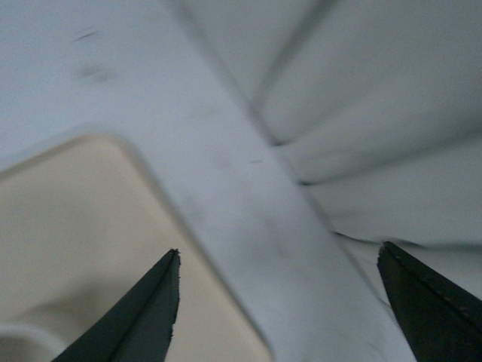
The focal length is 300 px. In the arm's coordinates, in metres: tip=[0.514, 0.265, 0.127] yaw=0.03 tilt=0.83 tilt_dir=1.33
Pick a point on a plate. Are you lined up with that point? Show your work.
Plate: pixel (74, 225)
Going straight down, the gripper lands at: (191, 260)
Error right in the picture: about -0.099 m
Error up in the picture: about 0.026 m
Picture right, in the arm's axes = (cos(yaw), sin(yaw)) = (cos(0.03), sin(0.03)) = (1.000, 0.030)
Picture up, in the arm's axes = (-sin(yaw), cos(yaw)) = (-0.030, 1.000)
Move = error right * picture right + error up * picture up = -0.099 * (1.000, 0.030) + 0.026 * (-0.030, 1.000) = (-0.100, 0.023) m
Goal = tip + move = (0.514, 0.265) + (-0.100, 0.023) = (0.414, 0.288) m
Length of the move = sqrt((-0.100)^2 + 0.023^2) = 0.103 m
Lined up (within 0.02 m)? 0.103 >= 0.02, so no
